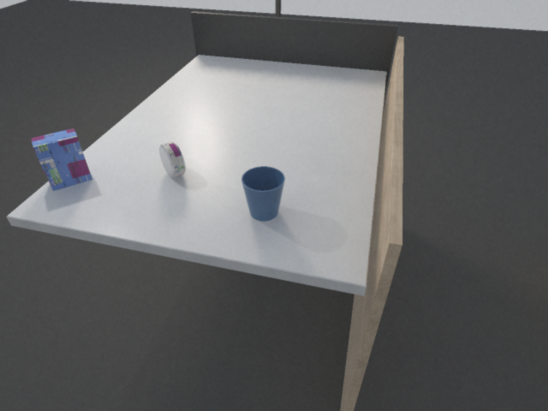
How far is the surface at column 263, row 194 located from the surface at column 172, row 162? 26.5 centimetres
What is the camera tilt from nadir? 50 deg
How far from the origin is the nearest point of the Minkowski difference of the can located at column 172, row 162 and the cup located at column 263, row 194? 18.5 centimetres
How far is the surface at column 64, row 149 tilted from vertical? 0 deg
